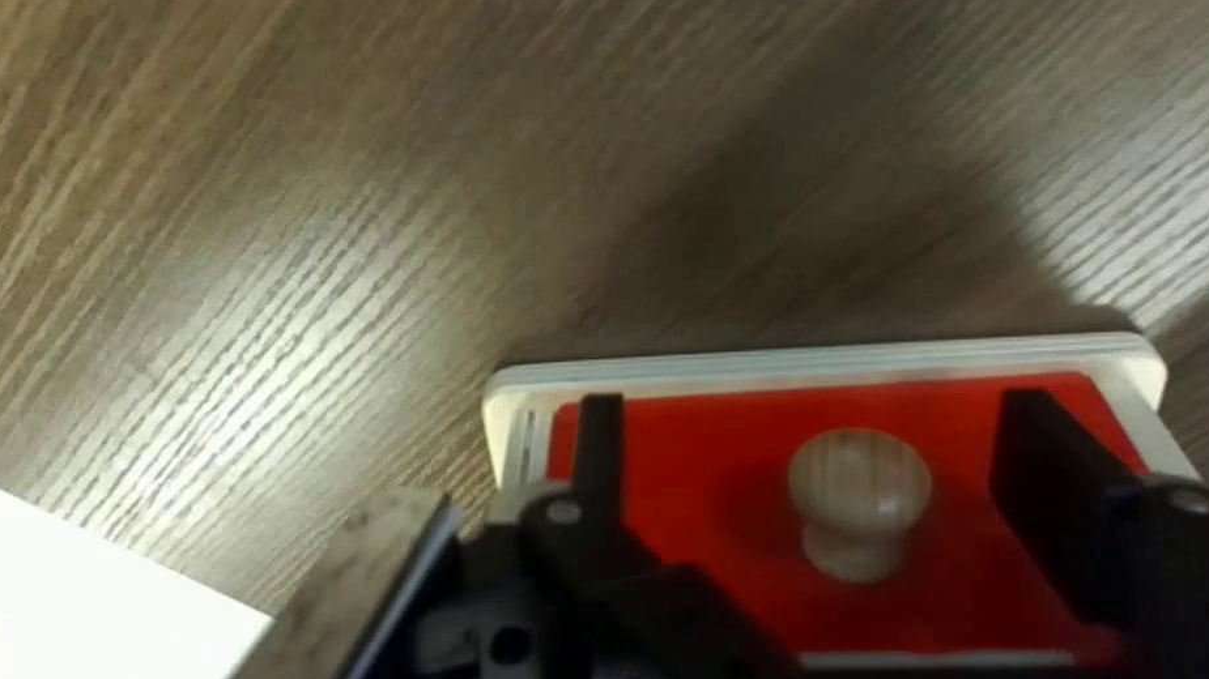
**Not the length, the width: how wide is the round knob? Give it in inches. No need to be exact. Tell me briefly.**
Looks like 1in.

